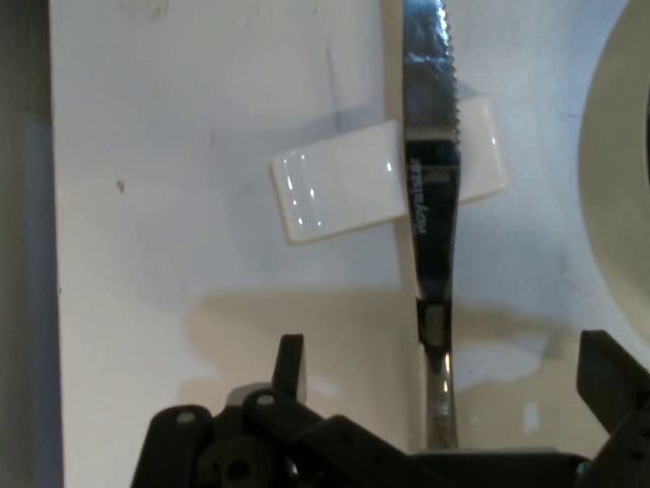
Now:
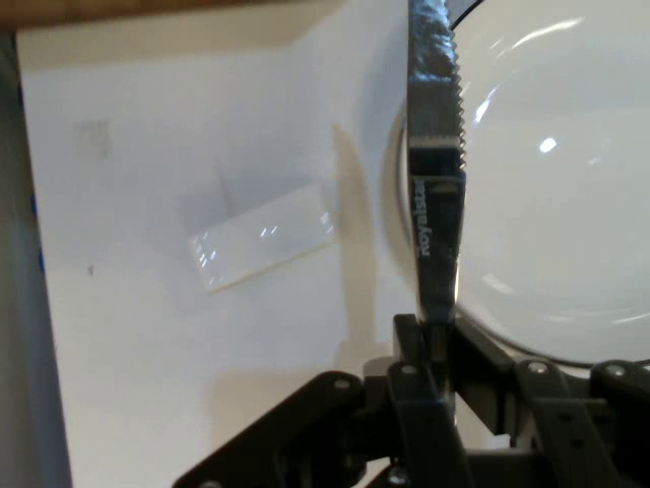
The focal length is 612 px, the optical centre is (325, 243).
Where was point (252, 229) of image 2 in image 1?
[369, 157]
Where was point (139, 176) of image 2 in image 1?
[207, 56]
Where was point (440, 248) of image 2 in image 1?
moved
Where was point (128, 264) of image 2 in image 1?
[176, 186]
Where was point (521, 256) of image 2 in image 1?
out of view
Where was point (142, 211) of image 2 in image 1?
[205, 110]
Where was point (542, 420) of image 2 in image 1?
on the gripper
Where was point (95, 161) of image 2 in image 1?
[145, 24]
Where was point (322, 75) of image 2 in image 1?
out of view
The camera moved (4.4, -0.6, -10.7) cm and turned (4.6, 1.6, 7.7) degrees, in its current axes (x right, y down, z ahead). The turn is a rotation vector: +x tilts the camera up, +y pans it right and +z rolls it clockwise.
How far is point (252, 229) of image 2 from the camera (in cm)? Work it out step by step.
Match in image 1: (369, 157)
Lens distortion: small
Without the rotation = (369, 157) rotated by (-4.6, -1.6, -7.7) degrees = (343, 203)
Disparity in x = 343 − 252 = 91 px
Pixels from centre = 343 − 325 = 18 px
Depth = (focal length × move right − pixels from centre × move ahead) ÷ disparity = (612 × 4.4 − 18 × (-10.7)) ÷ 91 = (2692.8 − (-192.6)) ÷ 91 = 2885.4 ÷ 91 = 31.7 cm
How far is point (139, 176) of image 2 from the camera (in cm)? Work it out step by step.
Match in image 1: (207, 56)
Lens distortion: small
Without the rotation = (207, 56) rotated by (-4.6, -1.6, -7.7) degrees = (171, 126)
Disparity in y = 126 − 176 = -50 px
Pixels from centre = 126 − 243 = -117 px
Depth = (focal length × move down − pixels from centre × move ahead) ÷ disparity = (612 × (-0.6) − (-117) × (-10.7)) ÷ (-50) = (-367.2 − 1251.9) ÷ (-50) = -1619.1 ÷ (-50) = 32.4 cm
